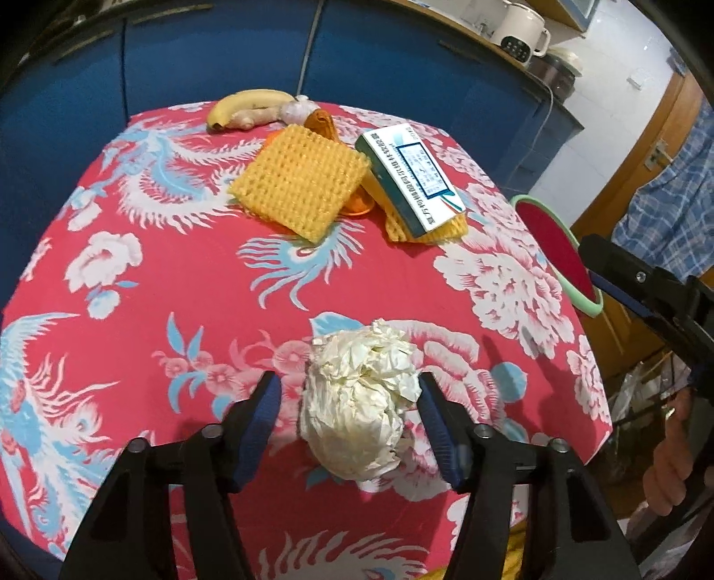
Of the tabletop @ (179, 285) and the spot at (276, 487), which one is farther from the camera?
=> The tabletop @ (179, 285).
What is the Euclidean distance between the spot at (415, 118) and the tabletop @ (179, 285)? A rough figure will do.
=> 0.74 m.
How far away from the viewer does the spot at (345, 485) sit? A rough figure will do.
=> 0.11 m.
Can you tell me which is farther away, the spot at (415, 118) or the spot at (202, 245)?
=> The spot at (415, 118).
